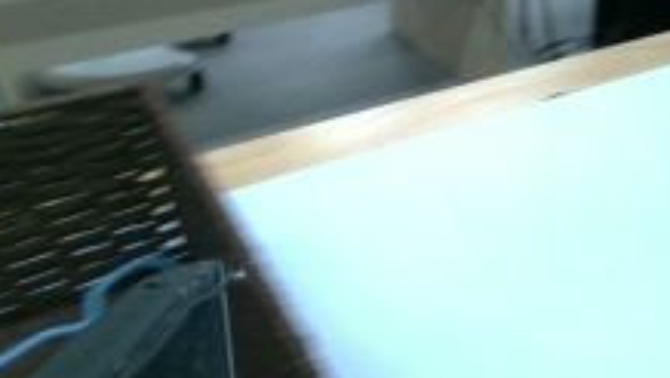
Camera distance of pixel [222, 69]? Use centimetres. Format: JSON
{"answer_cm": 209}
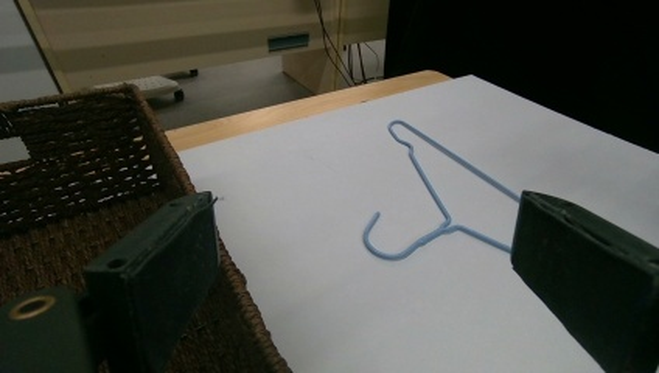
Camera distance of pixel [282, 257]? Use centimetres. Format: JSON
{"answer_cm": 31}
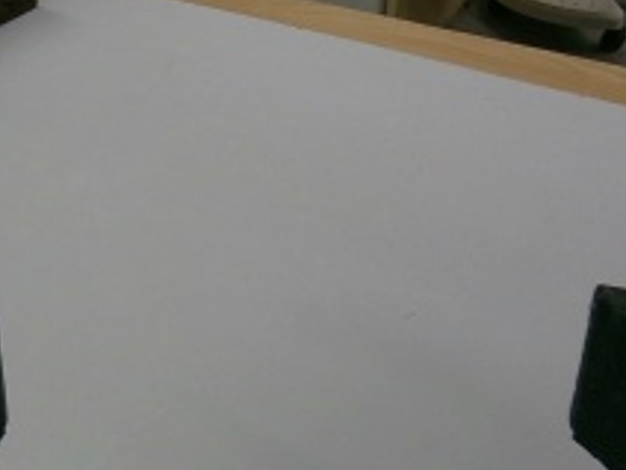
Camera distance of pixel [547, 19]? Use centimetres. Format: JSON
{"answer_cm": 177}
